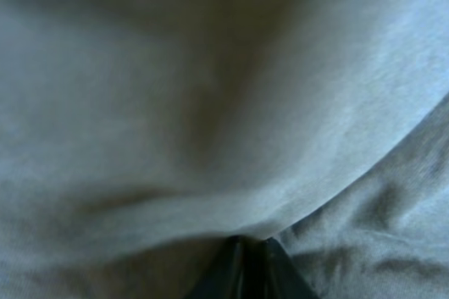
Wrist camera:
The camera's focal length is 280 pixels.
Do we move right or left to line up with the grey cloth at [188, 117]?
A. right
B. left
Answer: B
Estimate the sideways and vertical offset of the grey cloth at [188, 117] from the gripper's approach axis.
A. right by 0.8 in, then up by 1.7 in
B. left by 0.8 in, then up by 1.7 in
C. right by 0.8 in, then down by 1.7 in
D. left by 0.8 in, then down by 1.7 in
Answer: B
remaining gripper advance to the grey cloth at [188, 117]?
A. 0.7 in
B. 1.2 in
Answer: A
